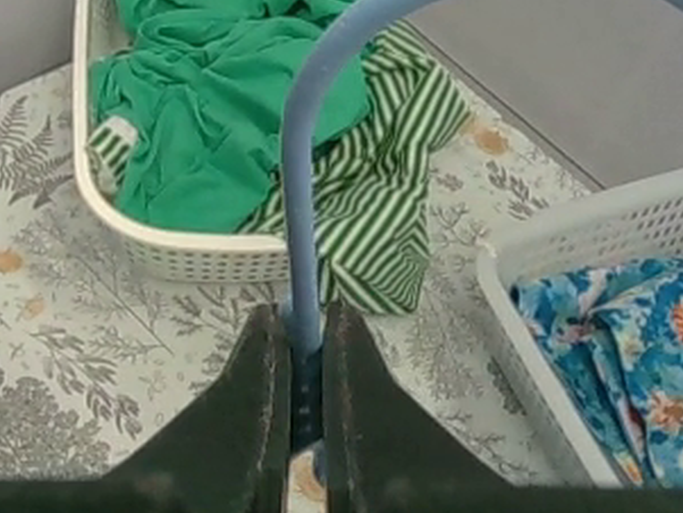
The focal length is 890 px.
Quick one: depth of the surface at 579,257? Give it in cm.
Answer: Approx. 64 cm
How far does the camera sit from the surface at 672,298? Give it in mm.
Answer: Approx. 632 mm
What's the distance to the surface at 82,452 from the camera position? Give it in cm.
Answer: Approx. 57 cm
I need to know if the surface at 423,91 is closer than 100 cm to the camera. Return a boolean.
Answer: True
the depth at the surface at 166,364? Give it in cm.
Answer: Approx. 62 cm
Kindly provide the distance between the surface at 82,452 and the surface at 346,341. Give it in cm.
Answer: Approx. 50 cm
